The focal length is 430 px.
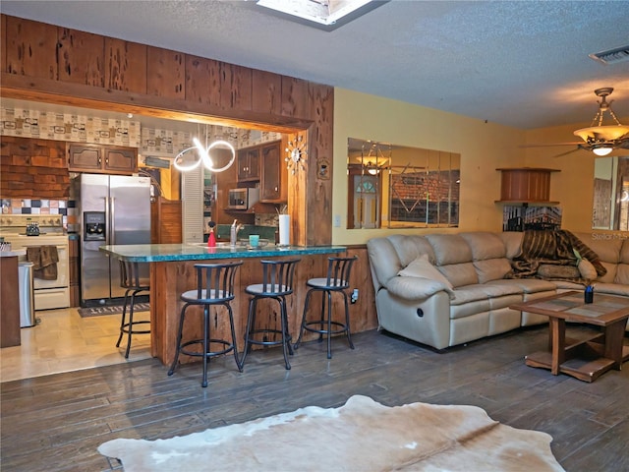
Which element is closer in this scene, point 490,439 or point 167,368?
point 490,439

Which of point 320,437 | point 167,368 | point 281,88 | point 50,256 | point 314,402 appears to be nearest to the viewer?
point 320,437

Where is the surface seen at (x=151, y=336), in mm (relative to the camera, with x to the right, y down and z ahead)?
(-1443, 894, 3852)

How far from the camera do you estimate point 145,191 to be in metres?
6.25

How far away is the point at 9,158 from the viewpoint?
18.4 ft

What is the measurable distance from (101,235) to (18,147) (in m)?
1.52

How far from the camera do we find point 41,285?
18.1ft

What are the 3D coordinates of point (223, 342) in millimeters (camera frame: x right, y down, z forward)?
(-743, 871, 3545)

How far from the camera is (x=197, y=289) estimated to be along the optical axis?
358 cm

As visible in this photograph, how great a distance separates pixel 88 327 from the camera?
472 centimetres

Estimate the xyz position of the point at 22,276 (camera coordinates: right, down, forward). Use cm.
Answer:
(-302, 42, 448)

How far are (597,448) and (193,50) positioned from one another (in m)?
3.85

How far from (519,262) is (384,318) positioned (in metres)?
2.26

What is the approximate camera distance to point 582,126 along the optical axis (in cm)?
604

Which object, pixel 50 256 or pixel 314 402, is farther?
pixel 50 256

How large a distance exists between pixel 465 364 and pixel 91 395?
115 inches

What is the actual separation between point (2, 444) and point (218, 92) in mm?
2897

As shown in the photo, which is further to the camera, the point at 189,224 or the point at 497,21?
the point at 189,224

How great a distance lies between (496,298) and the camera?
4.49 m

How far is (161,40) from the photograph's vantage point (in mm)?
3322

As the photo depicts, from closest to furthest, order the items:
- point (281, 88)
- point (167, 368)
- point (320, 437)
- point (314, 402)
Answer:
point (320, 437) < point (314, 402) < point (167, 368) < point (281, 88)

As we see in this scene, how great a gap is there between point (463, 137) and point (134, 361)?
186 inches

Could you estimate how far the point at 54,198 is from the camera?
592 cm
